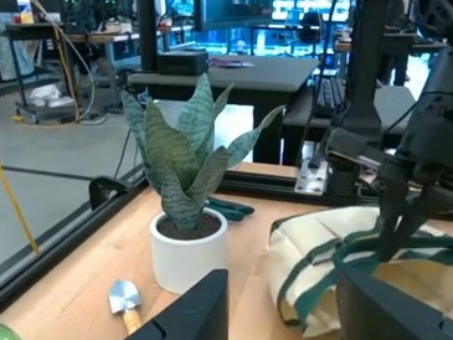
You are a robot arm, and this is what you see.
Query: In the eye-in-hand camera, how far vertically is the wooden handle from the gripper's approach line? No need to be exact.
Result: Down by 8 inches.
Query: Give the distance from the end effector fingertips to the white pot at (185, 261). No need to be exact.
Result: 14 inches.
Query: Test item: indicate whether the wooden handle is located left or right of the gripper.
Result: Left.
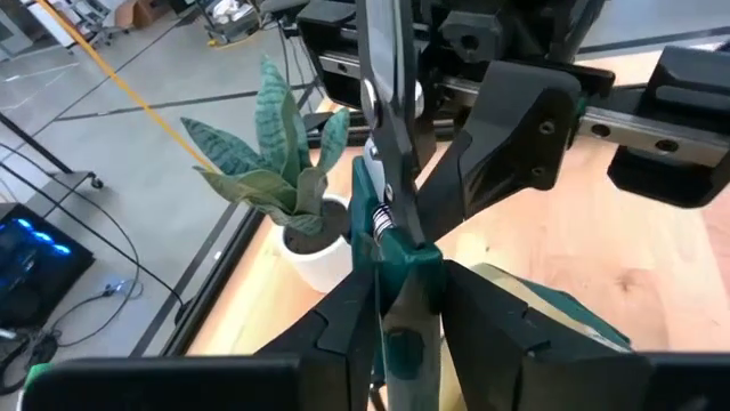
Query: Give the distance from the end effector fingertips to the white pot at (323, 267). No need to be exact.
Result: 12 inches.
